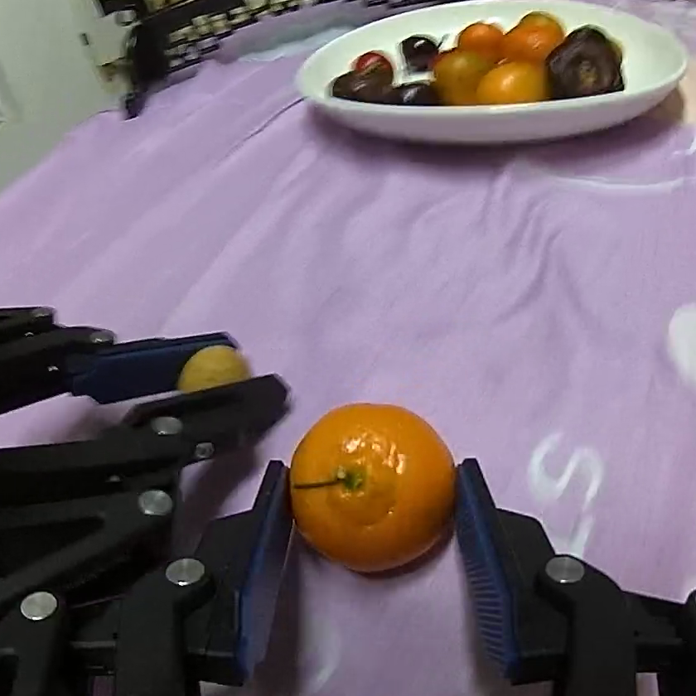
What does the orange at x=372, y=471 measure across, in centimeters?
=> 3.7 cm
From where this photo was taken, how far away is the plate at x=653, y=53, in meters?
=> 0.265 m
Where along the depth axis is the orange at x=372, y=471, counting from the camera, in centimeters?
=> 10.8 cm
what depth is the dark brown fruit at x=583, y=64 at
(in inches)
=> 8.2 in
